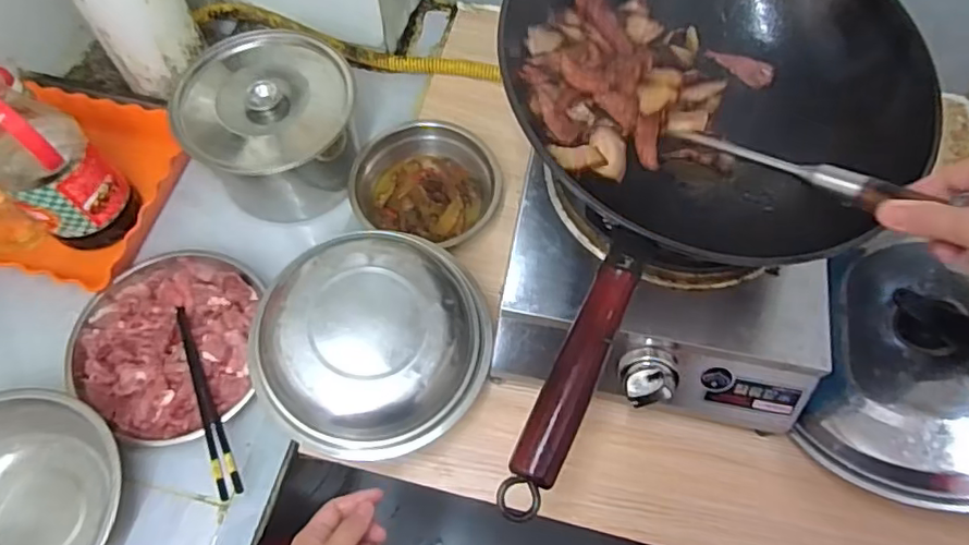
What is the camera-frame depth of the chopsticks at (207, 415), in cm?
62.3
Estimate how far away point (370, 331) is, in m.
0.561
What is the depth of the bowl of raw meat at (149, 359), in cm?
67.7
